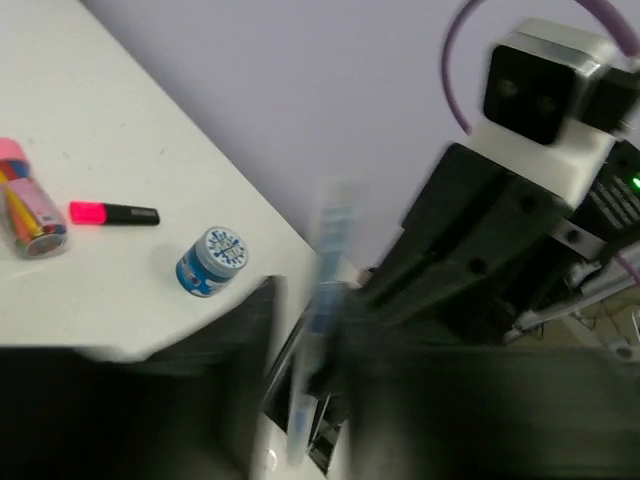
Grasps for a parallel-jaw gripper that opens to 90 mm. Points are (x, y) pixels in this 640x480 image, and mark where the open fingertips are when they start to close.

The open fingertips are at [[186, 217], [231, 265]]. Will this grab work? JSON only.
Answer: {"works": false, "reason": "finger_hits_object"}

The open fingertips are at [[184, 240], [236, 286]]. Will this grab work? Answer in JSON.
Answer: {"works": true}

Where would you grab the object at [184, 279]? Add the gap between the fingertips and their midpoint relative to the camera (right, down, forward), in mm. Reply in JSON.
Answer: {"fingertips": [[188, 237], [237, 284]], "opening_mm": 84, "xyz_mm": [-135, 22, 495]}

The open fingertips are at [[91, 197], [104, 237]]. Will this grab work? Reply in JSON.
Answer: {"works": true}

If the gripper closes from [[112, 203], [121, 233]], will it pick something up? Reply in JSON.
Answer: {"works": true}

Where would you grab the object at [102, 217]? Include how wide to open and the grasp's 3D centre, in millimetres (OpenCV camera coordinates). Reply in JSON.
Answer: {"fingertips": [[117, 201], [126, 237]], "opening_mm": 54, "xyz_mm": [-243, -31, 478]}

